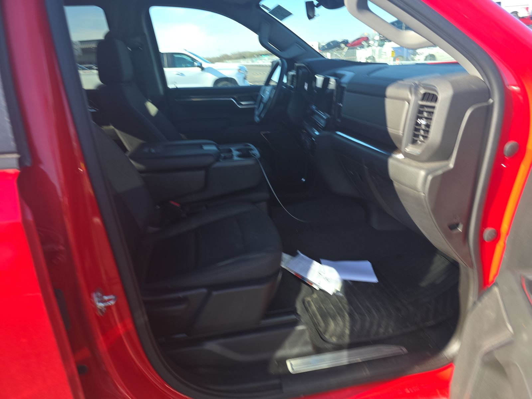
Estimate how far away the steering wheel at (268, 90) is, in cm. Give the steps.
Opposite edges: (286, 61), (254, 121)
Physical size ≈ 40.3 cm
Apparent size = √((286 − 254)² + (121 − 61)²) = 68 px
Focal length ≈ 350 px
Distance from the camera = focal length × physical size ÷ apparent size = 350 × 40.3 ÷ 68 = 207.4 cm
